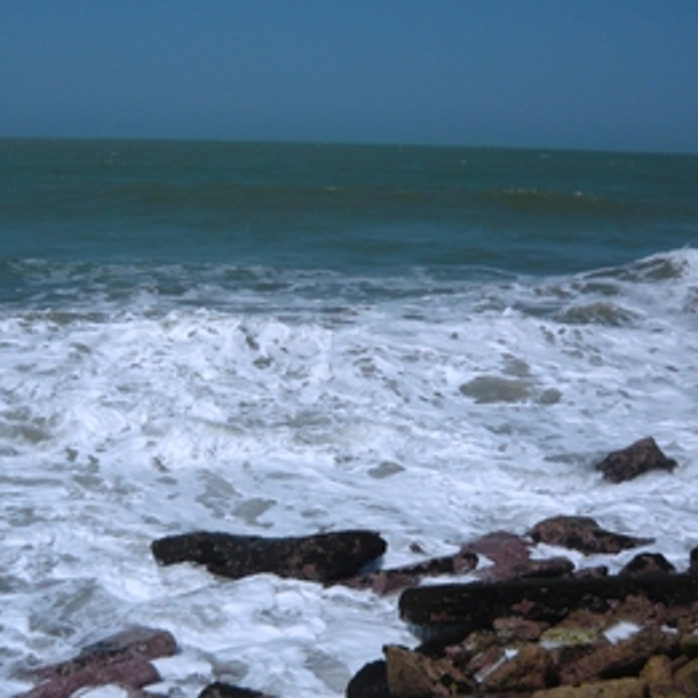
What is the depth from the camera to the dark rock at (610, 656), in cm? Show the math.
Opposite edges: (558, 679), (678, 639)
Real size across the view: about 43.4 cm
Size in pixels = sqrt((678 - 558)^2 + (679 - 639)^2) = 126 px
Focal length: about 960 px
Depth = focal length * real size / size in pixels = 960 * 43.4 / 126 = 330.7 cm
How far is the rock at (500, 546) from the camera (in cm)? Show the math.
Opposite edges: (462, 550), (529, 543)
Real size across the view: about 36.6 cm
Size in pixels = sqrt((529 - 462)^2 + (550 - 543)^2) = 67 px
Depth = focal length * real size / size in pixels = 960 * 36.6 / 67 = 524.4 cm
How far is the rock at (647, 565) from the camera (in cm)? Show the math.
Opposite edges: (618, 573), (676, 571)
Real size across the view: about 27.2 cm
Size in pixels = sqrt((676 - 618)^2 + (573 - 571)^2) = 58 px
Depth = focal length * real size / size in pixels = 960 * 27.2 / 58 = 450.2 cm
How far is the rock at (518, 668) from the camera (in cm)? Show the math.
Opposite edges: (481, 682), (554, 680)
Real size across the view: about 25.0 cm
Size in pixels = sqrt((554 - 481)^2 + (682 - 680)^2) = 73 px
Depth = focal length * real size / size in pixels = 960 * 25.0 / 73 = 328.8 cm
